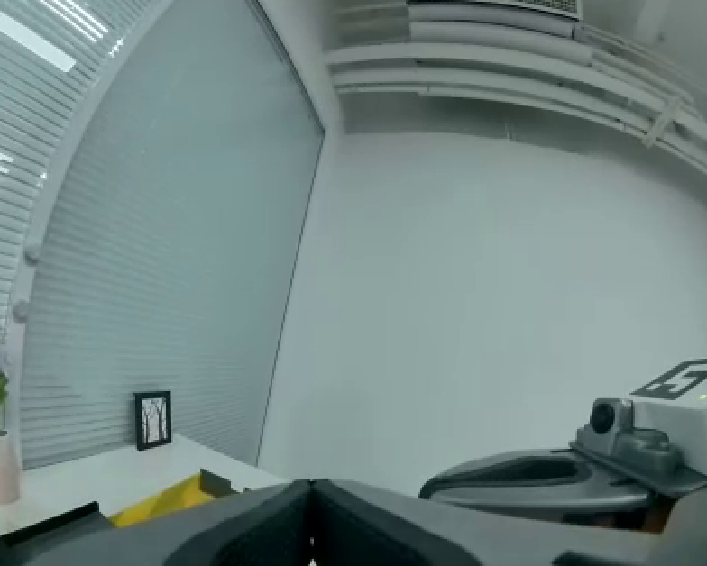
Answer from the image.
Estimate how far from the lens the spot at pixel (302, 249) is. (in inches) 58.3 inches
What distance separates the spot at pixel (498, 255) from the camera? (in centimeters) 142.7 centimeters
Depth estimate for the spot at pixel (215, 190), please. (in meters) 0.835 meters
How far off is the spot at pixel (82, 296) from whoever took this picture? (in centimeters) 42.0 centimeters
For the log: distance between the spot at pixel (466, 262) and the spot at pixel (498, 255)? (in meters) 0.191 meters
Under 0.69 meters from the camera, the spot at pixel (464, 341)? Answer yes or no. No
